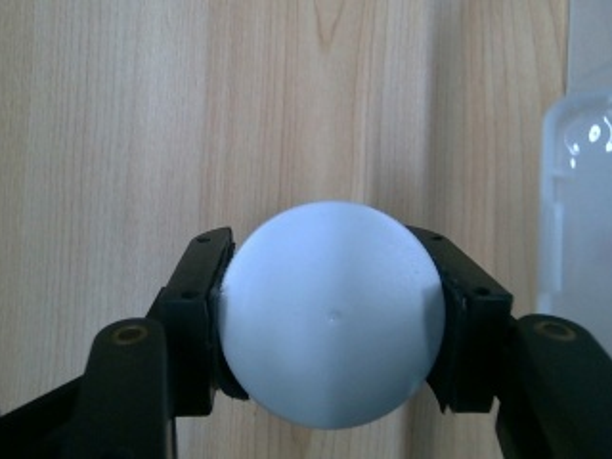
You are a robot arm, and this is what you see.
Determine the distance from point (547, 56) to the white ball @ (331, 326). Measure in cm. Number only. 14
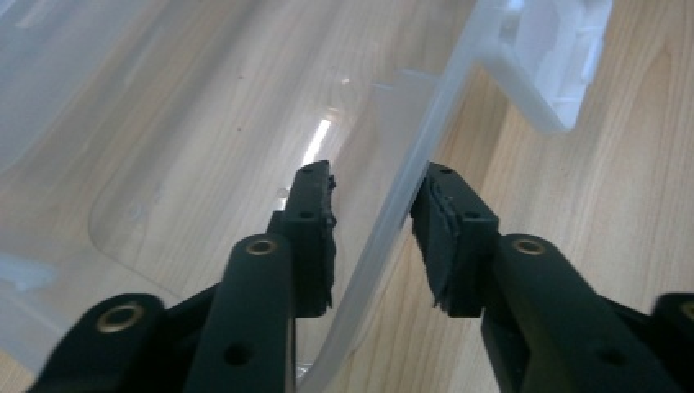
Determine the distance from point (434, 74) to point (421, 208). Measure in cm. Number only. 13
